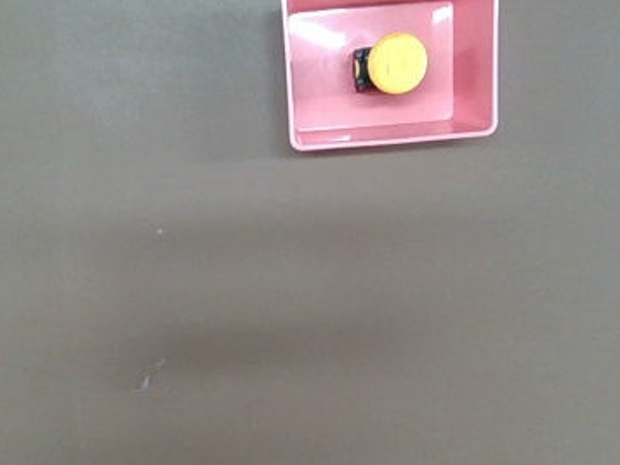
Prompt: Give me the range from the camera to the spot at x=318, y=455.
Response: 59.1 cm.

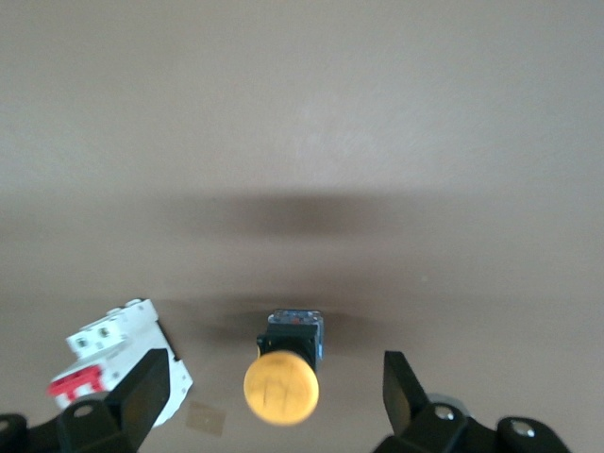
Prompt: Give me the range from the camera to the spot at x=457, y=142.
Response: 23.5 cm.

